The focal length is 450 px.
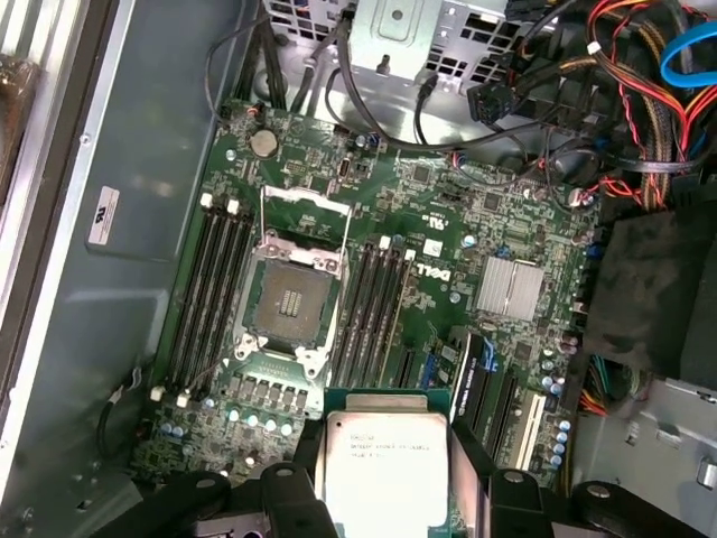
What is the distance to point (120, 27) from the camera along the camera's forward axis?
0.192 metres

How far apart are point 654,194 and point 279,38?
0.977 feet

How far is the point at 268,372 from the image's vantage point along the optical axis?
0.339 m

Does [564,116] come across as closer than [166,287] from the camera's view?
Yes

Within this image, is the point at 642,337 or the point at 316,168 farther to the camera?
the point at 316,168

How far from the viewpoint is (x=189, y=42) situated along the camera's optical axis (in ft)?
0.881

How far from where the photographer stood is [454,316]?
34.2 cm

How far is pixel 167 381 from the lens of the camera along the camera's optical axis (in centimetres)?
33.2

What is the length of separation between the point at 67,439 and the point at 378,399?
0.677ft

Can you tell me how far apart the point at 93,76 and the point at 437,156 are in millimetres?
234

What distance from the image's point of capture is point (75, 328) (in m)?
0.234

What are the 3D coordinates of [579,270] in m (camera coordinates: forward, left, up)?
(0.344, -0.174, 0.005)

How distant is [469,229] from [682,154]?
14.0 centimetres

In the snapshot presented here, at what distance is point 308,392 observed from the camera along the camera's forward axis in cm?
33.9

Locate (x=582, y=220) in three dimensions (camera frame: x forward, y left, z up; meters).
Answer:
(0.344, -0.176, 0.045)

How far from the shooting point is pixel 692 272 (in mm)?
235

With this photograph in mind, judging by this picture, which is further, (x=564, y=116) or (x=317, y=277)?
(x=317, y=277)
